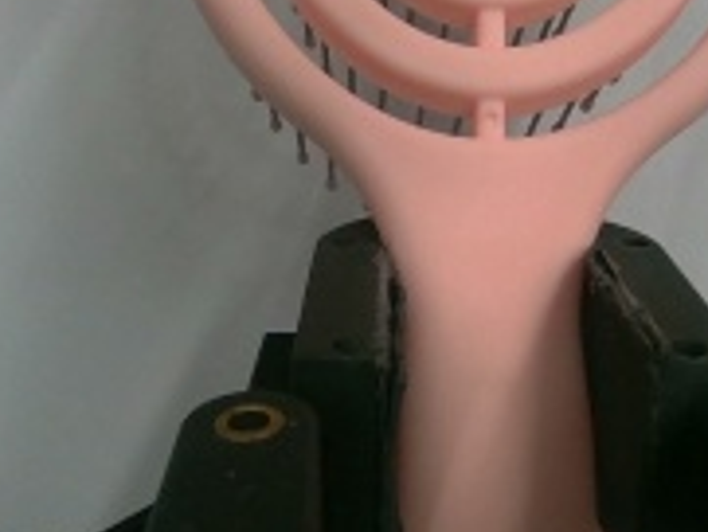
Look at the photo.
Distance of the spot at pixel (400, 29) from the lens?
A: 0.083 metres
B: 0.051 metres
A: 0.083 metres
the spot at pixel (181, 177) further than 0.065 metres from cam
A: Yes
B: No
A: Yes
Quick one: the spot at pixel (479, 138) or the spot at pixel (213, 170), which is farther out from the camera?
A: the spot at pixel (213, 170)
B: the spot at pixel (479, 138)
A: the spot at pixel (213, 170)
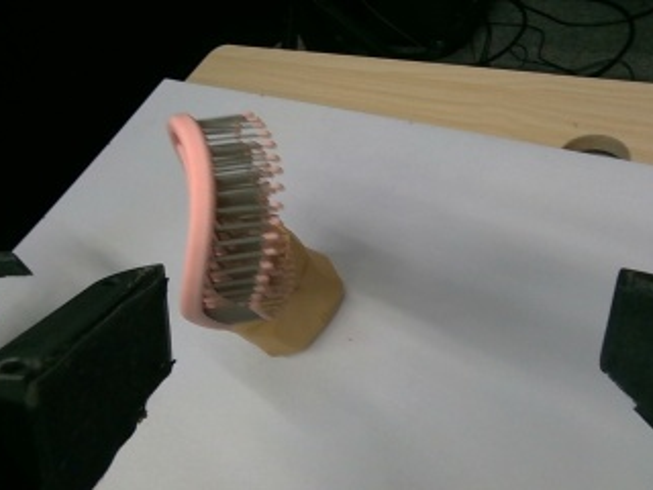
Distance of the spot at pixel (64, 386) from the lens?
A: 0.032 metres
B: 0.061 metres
B: 0.061 metres
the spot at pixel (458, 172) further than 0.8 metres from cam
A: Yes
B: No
B: No
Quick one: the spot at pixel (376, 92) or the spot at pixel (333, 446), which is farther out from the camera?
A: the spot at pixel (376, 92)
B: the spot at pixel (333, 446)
A: the spot at pixel (376, 92)
